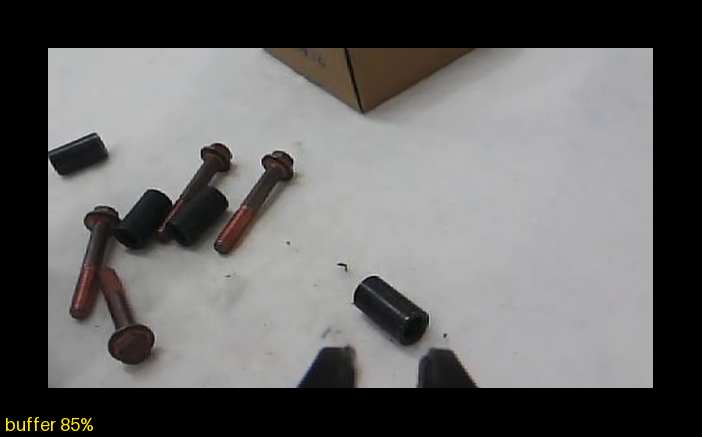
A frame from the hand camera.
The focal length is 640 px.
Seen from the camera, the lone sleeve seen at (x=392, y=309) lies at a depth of 28.3 centimeters.
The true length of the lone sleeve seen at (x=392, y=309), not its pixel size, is 3.8 centimeters.
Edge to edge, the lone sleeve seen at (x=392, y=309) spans 1.8 centimeters.
